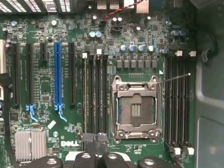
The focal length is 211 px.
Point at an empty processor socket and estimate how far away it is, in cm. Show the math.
Position in the image: (135, 109)
Endpoints: (135, 82), (136, 138)
Apparent span = √((136 − 135)² + (138 − 82)²) = 56 px
Physical span ≈ 8.3 cm
Distance from the camera = focal length × physical span / apparent span = 211 × 8.3 / 56 = 31.3 cm
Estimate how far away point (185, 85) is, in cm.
31.5
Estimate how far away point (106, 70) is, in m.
0.309
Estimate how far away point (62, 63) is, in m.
0.312
